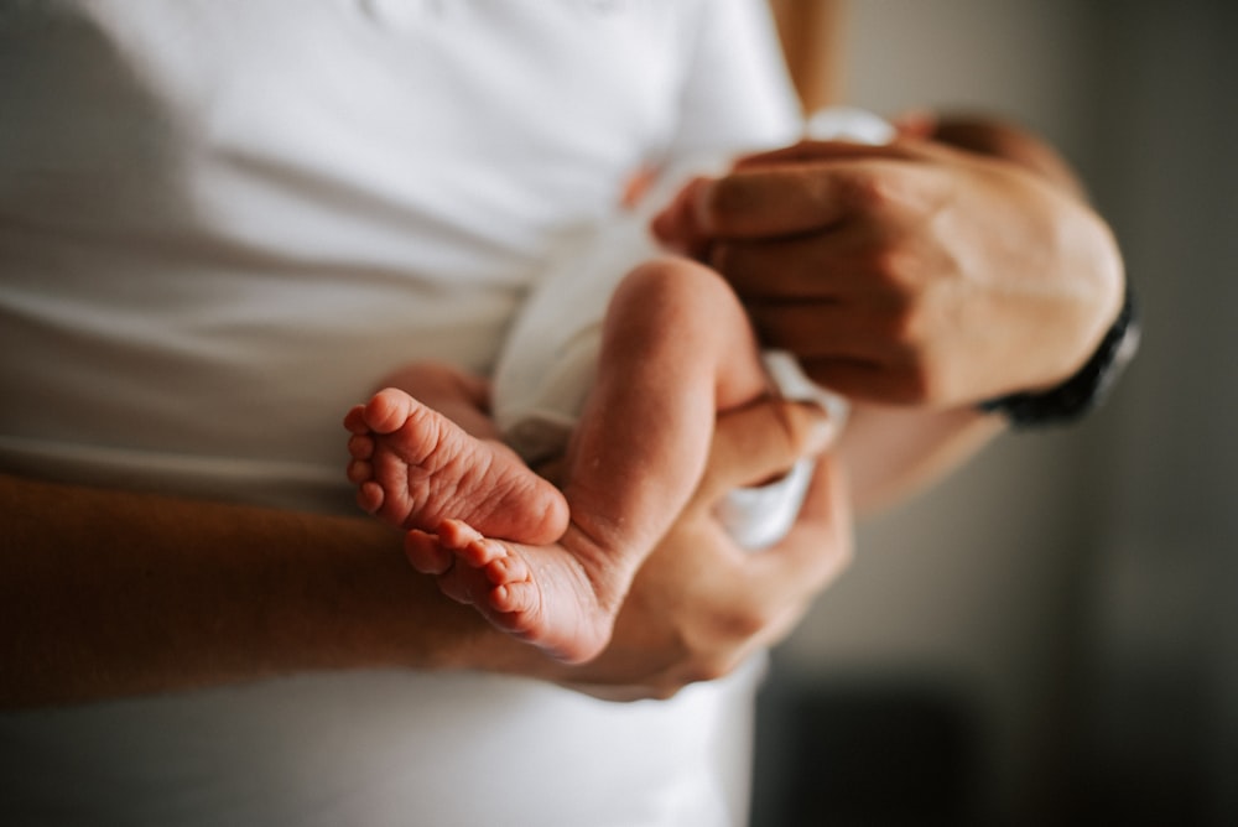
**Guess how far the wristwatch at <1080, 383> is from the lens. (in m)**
Approx. 0.413 metres.

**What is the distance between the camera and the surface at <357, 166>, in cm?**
Approx. 35.0 centimetres.

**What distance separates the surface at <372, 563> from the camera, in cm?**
Approx. 30.7 centimetres.

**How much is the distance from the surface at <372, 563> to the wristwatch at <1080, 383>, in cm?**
Approx. 25.5 centimetres.

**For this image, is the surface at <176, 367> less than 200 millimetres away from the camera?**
Nope.

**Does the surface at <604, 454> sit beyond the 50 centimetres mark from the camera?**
Nope.

